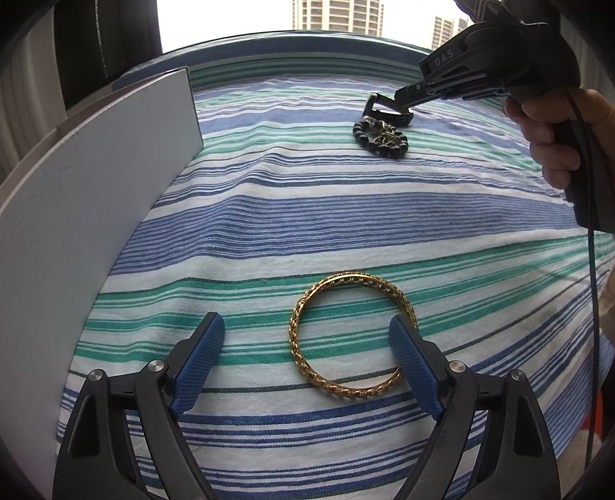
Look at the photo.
**Question:** How far from the camera would you say the surface at [363, 361] is?
**Answer:** Roughly 11 cm.

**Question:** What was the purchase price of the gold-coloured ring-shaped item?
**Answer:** The purchase price cannot be determined from the photo.

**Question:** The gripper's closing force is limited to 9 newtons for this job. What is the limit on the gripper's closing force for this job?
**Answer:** The gripper's closing force is limited to 9 newtons.

**Question:** What's the depth to the striped bedspread at [346, 215]?
**Answer:** Roughly 17 cm.

**Question:** Is the surface at [204, 253] at a shallower depth than the surface at [483, 190]? (Y/N)
**Answer:** Y.

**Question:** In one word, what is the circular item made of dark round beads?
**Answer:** Bracelet

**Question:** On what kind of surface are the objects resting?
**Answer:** The objects are resting on a surface covered with striped fabric.

